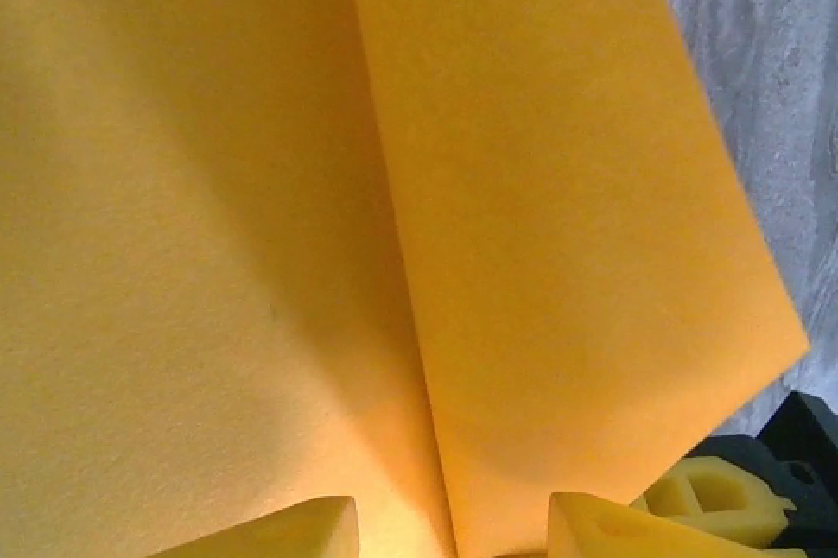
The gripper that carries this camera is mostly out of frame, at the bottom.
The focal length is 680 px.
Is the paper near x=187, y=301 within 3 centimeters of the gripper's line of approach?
no
